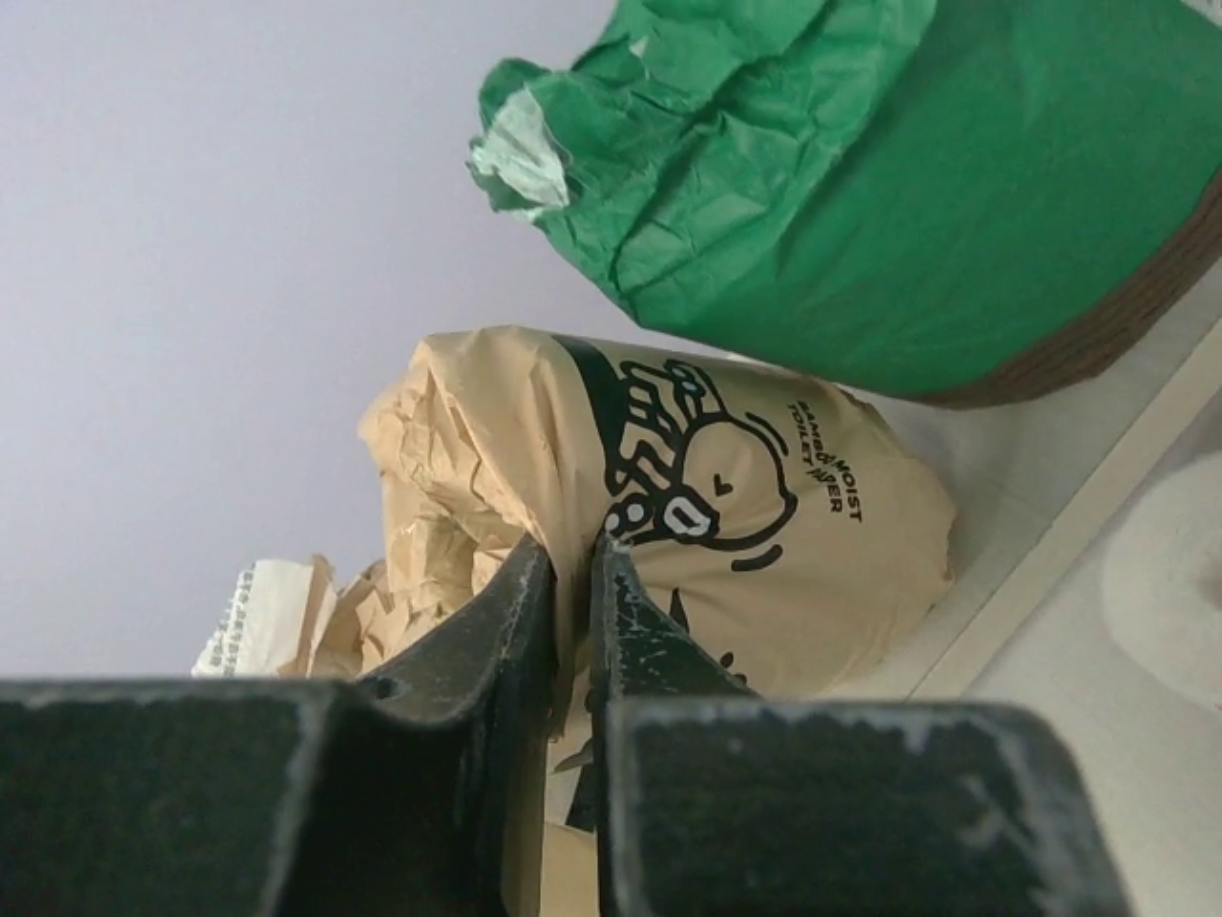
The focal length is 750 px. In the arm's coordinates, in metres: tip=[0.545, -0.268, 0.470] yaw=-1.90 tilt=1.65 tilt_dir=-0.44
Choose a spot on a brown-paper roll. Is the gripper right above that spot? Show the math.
Brown-paper roll: pixel (783, 524)
Where the gripper would land: (615, 557)
Offset right in the image ≈ 0.018 m
Offset up in the image ≈ 0.012 m
Image right, in the arm's axes = (cos(yaw), sin(yaw)) = (cos(-1.90), sin(-1.90)) = (-0.323, -0.946)
Image up, in the arm's axes = (-sin(yaw), cos(yaw)) = (0.946, -0.323)
Move = offset right · image right + offset up · image up = 0.018 · (-0.323, -0.946) + 0.012 · (0.946, -0.323) = (0.006, -0.021) m
New position = tip + move = (0.545, -0.268) + (0.006, -0.021) = (0.551, -0.289) m
Distance to move = √(0.006² + (-0.021)²) = 0.022 m
Lined up (within 0.02 m)? 0.022 ≥ 0.02, so no
